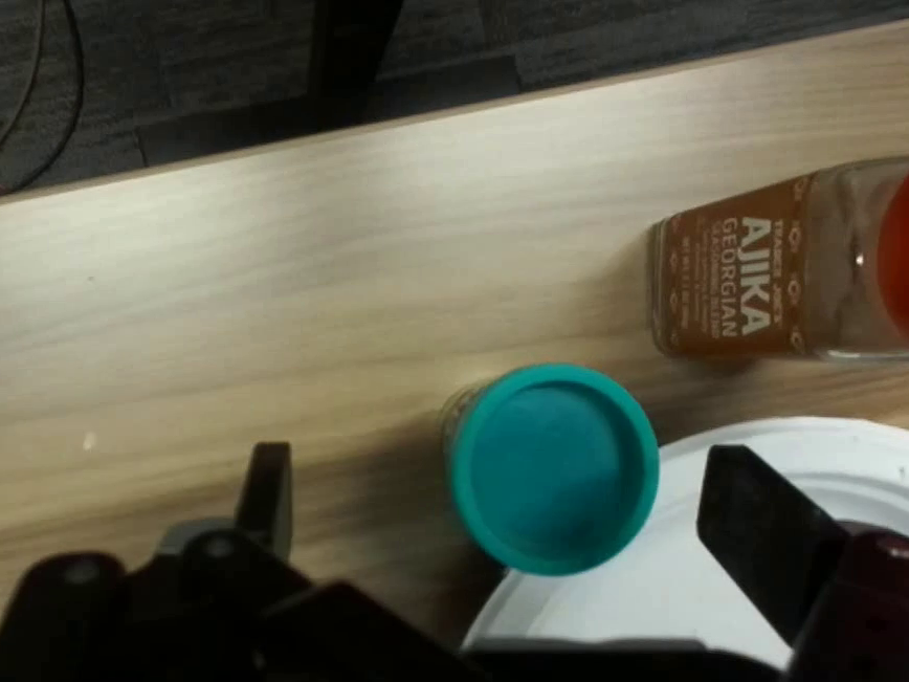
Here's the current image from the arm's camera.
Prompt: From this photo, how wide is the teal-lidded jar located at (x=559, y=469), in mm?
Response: 50 millimeters

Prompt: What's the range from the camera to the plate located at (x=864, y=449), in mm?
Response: 223 millimeters

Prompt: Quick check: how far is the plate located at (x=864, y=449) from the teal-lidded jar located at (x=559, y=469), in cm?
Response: 10.5 centimeters

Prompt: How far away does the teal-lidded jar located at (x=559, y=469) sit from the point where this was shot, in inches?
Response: 7.3 inches

